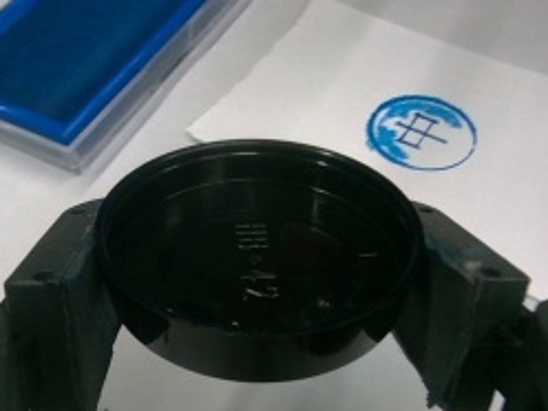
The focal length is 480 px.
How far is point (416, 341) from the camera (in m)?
0.085
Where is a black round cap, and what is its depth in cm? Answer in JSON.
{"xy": [257, 253], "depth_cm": 8.9}
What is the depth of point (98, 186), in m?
0.182
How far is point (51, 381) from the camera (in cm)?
7.4
